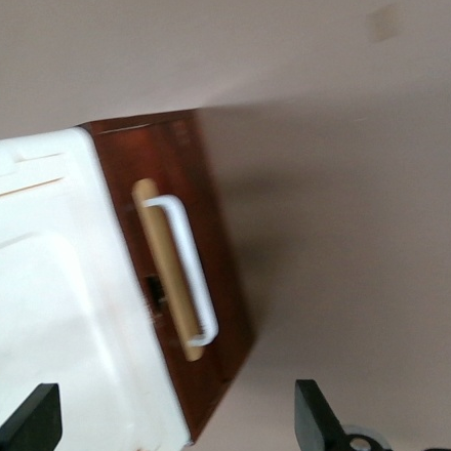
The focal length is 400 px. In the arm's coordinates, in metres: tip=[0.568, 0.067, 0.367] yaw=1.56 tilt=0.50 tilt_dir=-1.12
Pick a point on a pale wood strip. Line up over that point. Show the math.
Pale wood strip: pixel (164, 267)
Going straight down, the gripper lands at: (328, 180)
Gap right in the picture ≈ -0.128 m
Gap up in the picture ≈ -0.066 m
Picture right, in the arm's axes = (cos(yaw), sin(yaw)) = (cos(1.56), sin(1.56)) = (0.011, 1.000)
Picture up, in the arm's axes = (-sin(yaw), cos(yaw)) = (-1.000, 0.011)
Move = gap right · picture right + gap up · picture up = -0.128 · (0.011, 1.000) + (-0.066) · (-1.000, 0.011) = (0.065, -0.129) m
New position = tip + move = (0.568, 0.067) + (0.065, -0.129) = (0.633, -0.062) m
Distance to move = √(0.065² + (-0.129)²) = 0.144 m
Lined up before the move (within 0.02 m)? 0.144 ≥ 0.02, so no
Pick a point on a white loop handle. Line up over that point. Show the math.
White loop handle: pixel (187, 267)
Going straight down, the gripper lands at: (328, 180)
Gap right in the picture ≈ -0.108 m
Gap up in the picture ≈ -0.067 m
Picture right, in the arm's axes = (cos(yaw), sin(yaw)) = (cos(1.56), sin(1.56)) = (0.011, 1.000)
Picture up, in the arm's axes = (-sin(yaw), cos(yaw)) = (-1.000, 0.011)
Move = gap right · picture right + gap up · picture up = -0.108 · (0.011, 1.000) + (-0.067) · (-1.000, 0.011) = (0.066, -0.109) m
New position = tip + move = (0.568, 0.067) + (0.066, -0.109) = (0.634, -0.042) m
Distance to move = √(0.066² + (-0.109)²) = 0.127 m
Lined up before the move (within 0.02 m)? 0.127 ≥ 0.02, so no
